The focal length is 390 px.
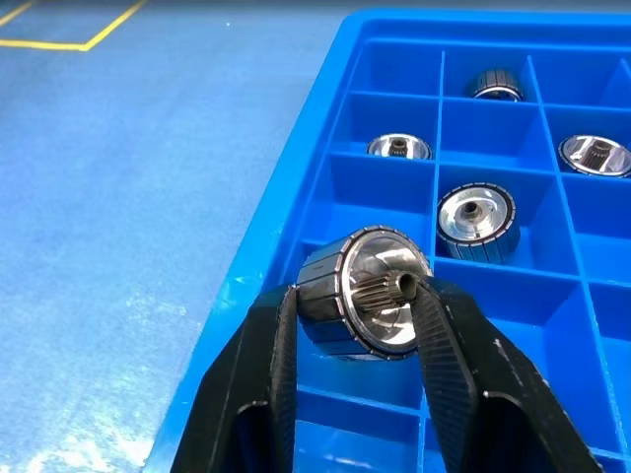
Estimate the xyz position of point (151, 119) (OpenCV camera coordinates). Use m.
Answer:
(-0.131, -0.095, 0.309)

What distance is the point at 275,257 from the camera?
0.421ft

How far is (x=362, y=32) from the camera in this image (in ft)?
0.738

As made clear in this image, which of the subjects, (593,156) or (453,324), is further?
(593,156)

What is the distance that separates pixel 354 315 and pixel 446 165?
0.384ft

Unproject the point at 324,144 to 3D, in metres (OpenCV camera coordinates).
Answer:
(0.004, -0.043, 0.178)

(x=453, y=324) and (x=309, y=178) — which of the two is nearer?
(x=453, y=324)

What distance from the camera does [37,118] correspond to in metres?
0.320

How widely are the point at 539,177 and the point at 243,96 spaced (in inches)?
9.29

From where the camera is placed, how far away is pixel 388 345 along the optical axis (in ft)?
0.320

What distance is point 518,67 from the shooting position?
0.734ft

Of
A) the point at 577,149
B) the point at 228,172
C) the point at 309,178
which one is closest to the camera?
the point at 309,178

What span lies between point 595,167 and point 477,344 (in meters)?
0.175

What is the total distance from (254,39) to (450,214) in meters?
0.295

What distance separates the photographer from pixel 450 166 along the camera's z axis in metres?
0.184

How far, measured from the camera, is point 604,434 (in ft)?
0.356

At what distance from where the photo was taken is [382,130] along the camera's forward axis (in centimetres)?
22.5

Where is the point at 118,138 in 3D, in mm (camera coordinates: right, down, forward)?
(-151, -77, 297)

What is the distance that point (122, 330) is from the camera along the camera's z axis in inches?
7.65

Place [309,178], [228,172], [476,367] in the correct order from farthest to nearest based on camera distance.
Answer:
1. [228,172]
2. [309,178]
3. [476,367]

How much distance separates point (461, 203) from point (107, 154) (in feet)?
0.817

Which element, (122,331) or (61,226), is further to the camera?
(61,226)

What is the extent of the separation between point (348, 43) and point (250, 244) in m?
0.144
